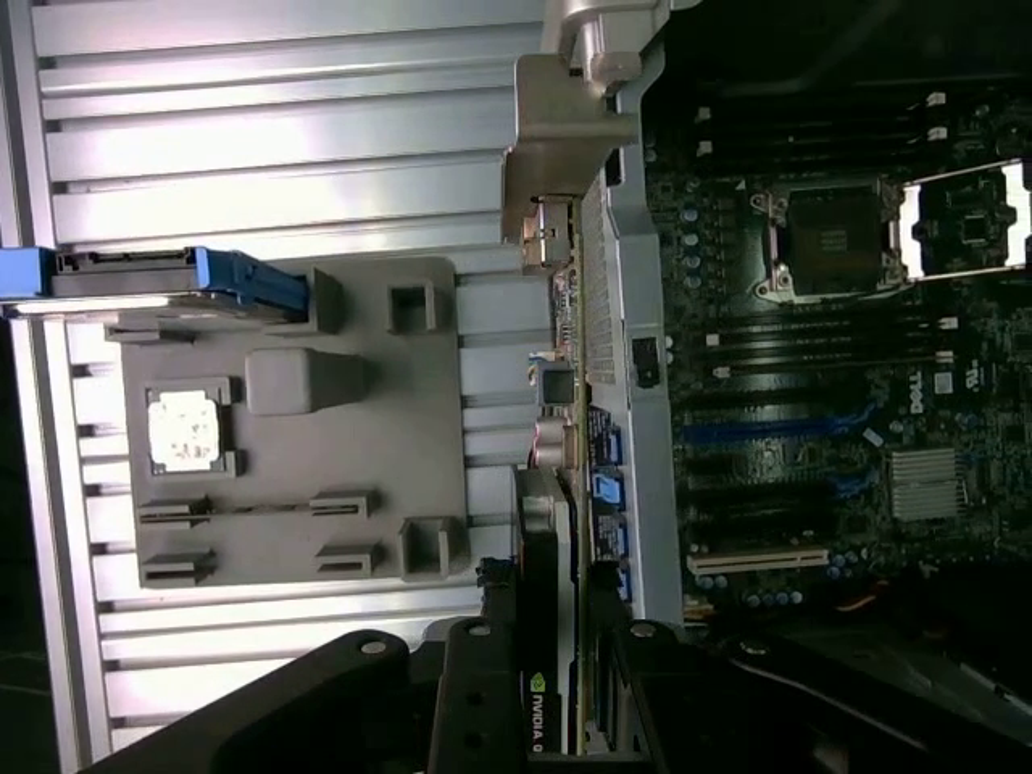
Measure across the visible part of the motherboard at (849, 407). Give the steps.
Real size ≈ 31.4 cm
Opposite edges: (836, 92), (857, 594)
Size in pixels = √((857 - 836)² + (594 - 92)²) = 502 px
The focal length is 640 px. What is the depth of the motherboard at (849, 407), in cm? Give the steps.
Depth = focal length × real size / size in pixels = 640 × 31.4 / 502 = 40.0 cm
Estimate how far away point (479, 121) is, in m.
0.41
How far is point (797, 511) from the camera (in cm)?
40.5
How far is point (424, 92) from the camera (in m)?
0.41
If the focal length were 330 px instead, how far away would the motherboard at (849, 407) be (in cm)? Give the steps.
Depth = focal length × real size / size in pixels = 330 × 31.4 / 502 = 20.6 cm
